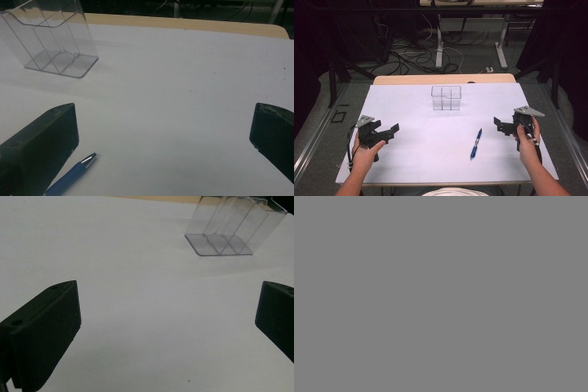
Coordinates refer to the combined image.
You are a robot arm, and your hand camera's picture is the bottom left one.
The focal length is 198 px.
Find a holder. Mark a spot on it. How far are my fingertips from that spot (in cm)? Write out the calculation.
Where the fingertips would meet: pixel (172, 291), depth ≈ 11.2 cm
Holder: pixel (233, 223), depth ≈ 27.7 cm
Forward = object depth − fingertip depth = 27.7 − 11.2 = 16.5 cm
Right of the fingertips ≈ 10.1 cm
Down from the fingertips ≈ -9.2 cm
Distance = √(forward² + right² + down²) = √(16.5² + 10.1² + (-9.2)²) = 21.4 cm
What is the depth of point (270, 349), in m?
0.229
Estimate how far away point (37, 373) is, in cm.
6.5
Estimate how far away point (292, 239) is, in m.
0.463
